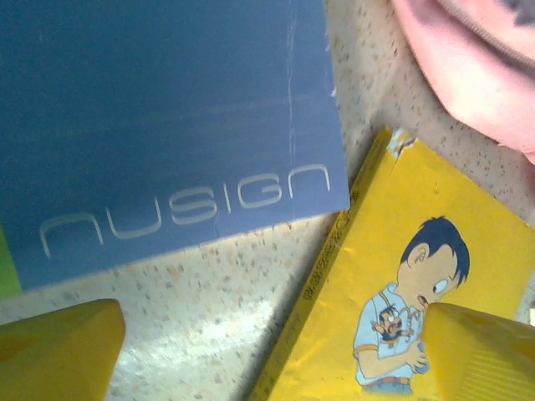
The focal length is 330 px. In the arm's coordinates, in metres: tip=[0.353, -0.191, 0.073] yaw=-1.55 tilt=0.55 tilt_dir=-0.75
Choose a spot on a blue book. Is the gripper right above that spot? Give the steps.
Blue book: at (168, 125)
Where the gripper would land: (220, 264)
Error right in the picture ≈ -0.022 m
Error up in the picture ≈ 0.060 m
Picture right, in the arm's axes = (cos(yaw), sin(yaw)) = (cos(-1.55), sin(-1.55)) = (0.021, -1.000)
Picture up, in the arm's axes = (-sin(yaw), cos(yaw)) = (1.000, 0.021)
Move = error right × picture right + error up × picture up = -0.022 × (0.021, -1.000) + 0.060 × (1.000, 0.021) = (0.060, 0.023) m
Goal = tip + move = (0.353, -0.191) + (0.060, 0.023) = (0.413, -0.168) m
Distance to move = √(0.060² + 0.023²) = 0.064 m
Lined up (within 0.02 m)? 0.064 ≥ 0.02, so no
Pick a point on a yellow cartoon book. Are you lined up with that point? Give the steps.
Yellow cartoon book: at (422, 240)
Where the gripper would land: (220, 264)
Error right in the picture ≈ 0.107 m
Error up in the picture ≈ 0.005 m
Picture right, in the arm's axes = (cos(yaw), sin(yaw)) = (cos(-1.55), sin(-1.55)) = (0.021, -1.000)
Picture up, in the arm's axes = (-sin(yaw), cos(yaw)) = (1.000, 0.021)
Move = error right × picture right + error up × picture up = 0.107 × (0.021, -1.000) + 0.005 × (1.000, 0.021) = (0.007, -0.107) m
Goal = tip + move = (0.353, -0.191) + (0.007, -0.107) = (0.360, -0.298) m
Distance to move = √(0.007² + (-0.107)²) = 0.107 m
Lined up (within 0.02 m)? 0.107 ≥ 0.02, so no
